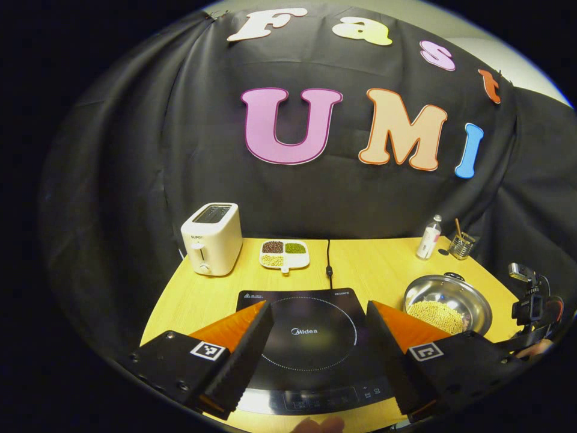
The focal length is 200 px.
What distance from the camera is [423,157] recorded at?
0.524m

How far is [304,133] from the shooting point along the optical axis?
1.748ft

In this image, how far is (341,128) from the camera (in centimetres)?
51.2

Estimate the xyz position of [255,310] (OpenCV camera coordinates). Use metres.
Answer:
(-0.028, 0.080, 0.130)

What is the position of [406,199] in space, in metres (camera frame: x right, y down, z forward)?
(0.442, -0.077, 0.624)

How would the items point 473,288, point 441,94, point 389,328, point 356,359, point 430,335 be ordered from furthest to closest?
point 441,94
point 473,288
point 356,359
point 389,328
point 430,335

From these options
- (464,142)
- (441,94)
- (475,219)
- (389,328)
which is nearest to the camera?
(389,328)

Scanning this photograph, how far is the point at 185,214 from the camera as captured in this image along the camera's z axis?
664mm

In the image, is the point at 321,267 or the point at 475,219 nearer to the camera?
the point at 321,267

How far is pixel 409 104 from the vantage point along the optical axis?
435 millimetres

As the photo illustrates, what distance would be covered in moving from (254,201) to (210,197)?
16.5 cm

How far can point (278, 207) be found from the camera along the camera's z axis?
0.665 m

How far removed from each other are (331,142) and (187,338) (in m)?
0.598

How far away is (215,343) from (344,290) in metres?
0.382

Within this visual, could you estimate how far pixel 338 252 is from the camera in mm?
629

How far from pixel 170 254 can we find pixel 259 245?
409 mm

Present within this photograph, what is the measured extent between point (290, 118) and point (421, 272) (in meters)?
0.704

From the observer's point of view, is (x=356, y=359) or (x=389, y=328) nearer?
(x=389, y=328)

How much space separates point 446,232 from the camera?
69.2 centimetres

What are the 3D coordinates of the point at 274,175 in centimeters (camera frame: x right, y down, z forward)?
(-4.6, -14.9, 60.4)

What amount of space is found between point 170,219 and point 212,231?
350 millimetres

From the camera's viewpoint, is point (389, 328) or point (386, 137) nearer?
point (389, 328)

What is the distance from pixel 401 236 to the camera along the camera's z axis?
72.4 centimetres
